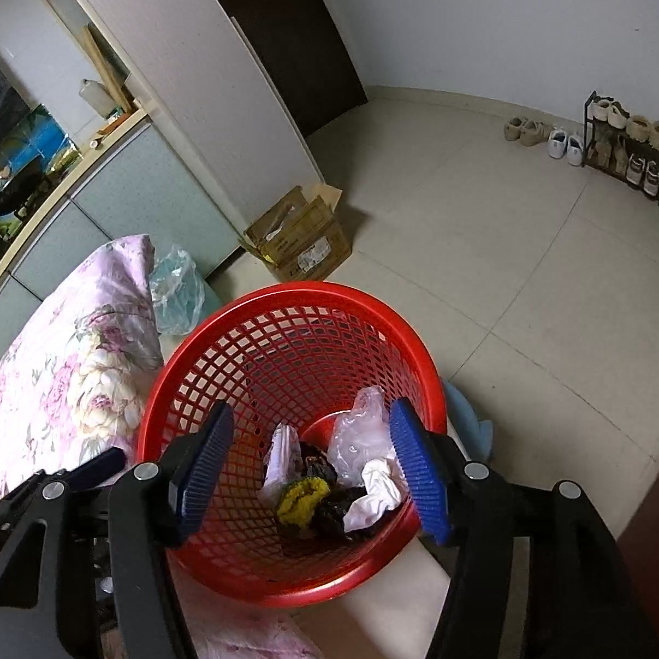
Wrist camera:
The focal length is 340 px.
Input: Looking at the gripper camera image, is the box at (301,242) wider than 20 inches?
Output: no
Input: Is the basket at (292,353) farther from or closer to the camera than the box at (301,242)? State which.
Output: closer
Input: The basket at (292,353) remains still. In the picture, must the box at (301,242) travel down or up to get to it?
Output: down
